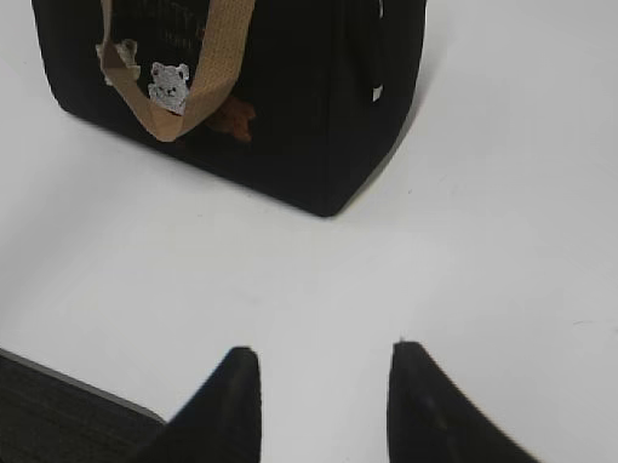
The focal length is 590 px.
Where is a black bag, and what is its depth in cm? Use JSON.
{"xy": [295, 97], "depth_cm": 38.3}
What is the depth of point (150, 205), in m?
0.465
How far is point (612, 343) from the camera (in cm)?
38.7
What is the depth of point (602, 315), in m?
0.399
